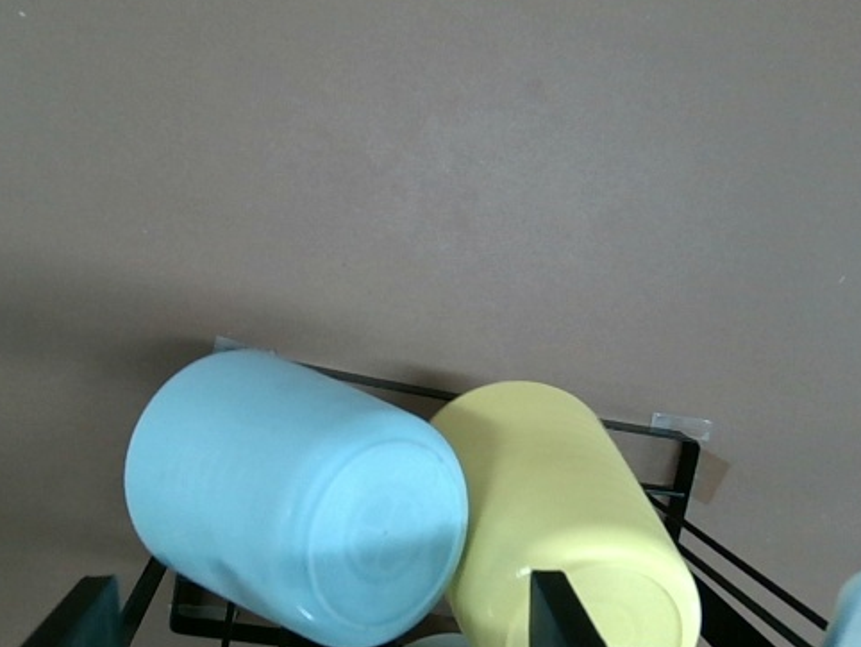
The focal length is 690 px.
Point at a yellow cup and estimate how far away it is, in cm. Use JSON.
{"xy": [563, 540], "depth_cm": 16.7}
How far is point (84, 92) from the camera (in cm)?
29.2
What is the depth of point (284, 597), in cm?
16.1
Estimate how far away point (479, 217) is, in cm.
31.6
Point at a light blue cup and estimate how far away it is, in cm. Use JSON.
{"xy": [297, 497], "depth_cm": 16.1}
